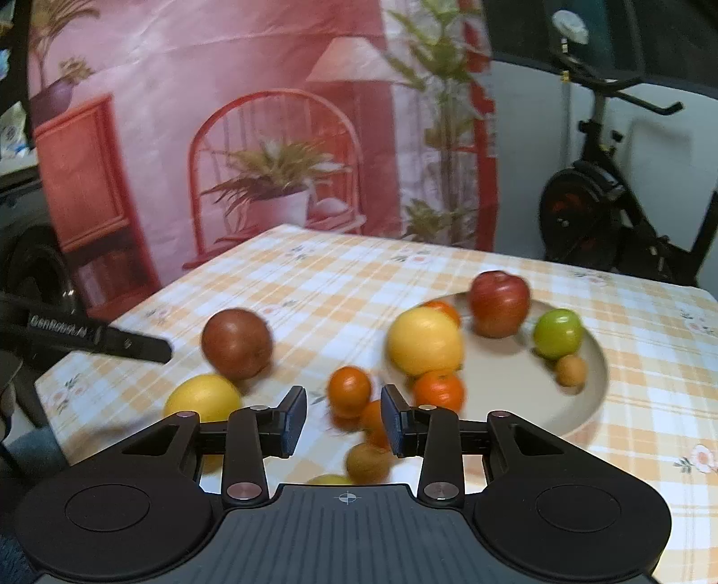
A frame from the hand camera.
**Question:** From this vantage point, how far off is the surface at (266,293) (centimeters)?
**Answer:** 43.8 cm

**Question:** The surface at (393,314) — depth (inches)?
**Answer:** 14.1 in

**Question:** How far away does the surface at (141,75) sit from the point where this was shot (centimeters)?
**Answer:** 45.6 cm

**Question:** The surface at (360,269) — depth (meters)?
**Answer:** 0.468 m

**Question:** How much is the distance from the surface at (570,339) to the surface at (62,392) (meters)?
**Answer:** 0.535 m

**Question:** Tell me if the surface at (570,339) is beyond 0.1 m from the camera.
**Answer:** Yes

